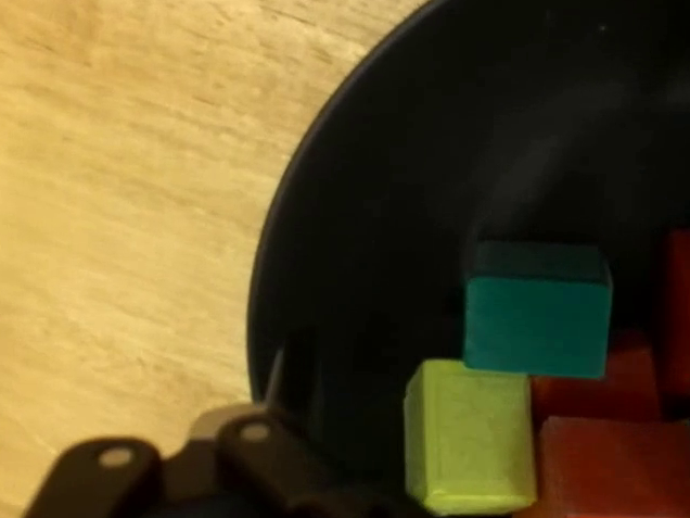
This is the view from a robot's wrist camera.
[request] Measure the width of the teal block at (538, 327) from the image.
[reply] Roughly 3.4 cm
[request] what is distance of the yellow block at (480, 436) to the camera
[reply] Roughly 19.0 cm
